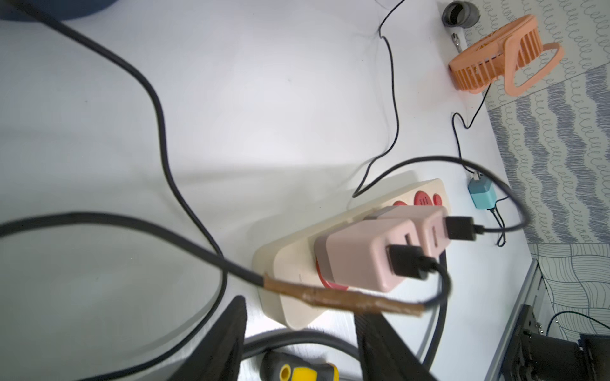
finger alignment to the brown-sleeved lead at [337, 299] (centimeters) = 1.0 to the right, then 3.2 up
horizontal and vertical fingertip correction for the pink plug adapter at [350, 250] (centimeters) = 2.4 to the right, then 1.3 up
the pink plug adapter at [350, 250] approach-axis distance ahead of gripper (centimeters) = 1.9
